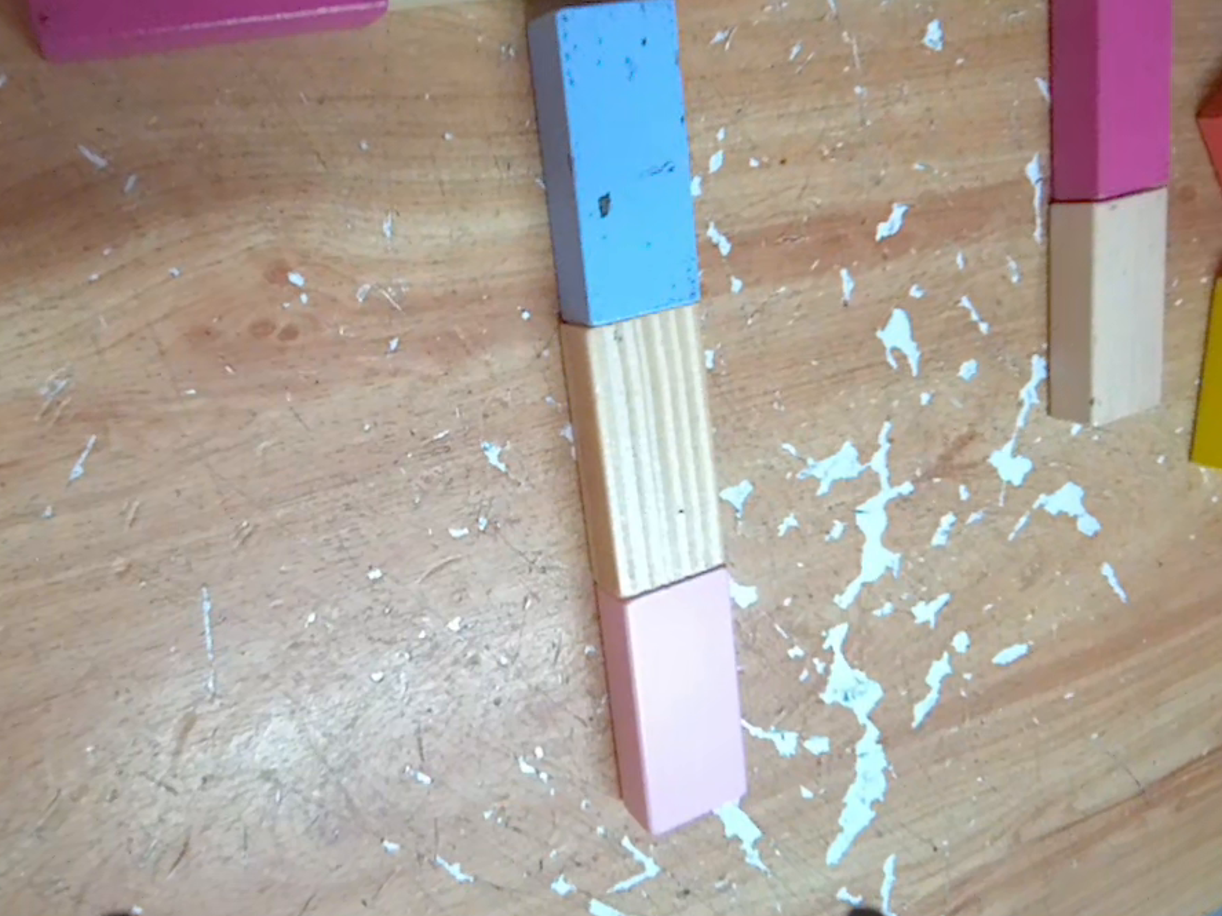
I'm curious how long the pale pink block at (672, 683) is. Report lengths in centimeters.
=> Approximately 5.9cm.
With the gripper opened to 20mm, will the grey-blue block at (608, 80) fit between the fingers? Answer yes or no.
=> No.
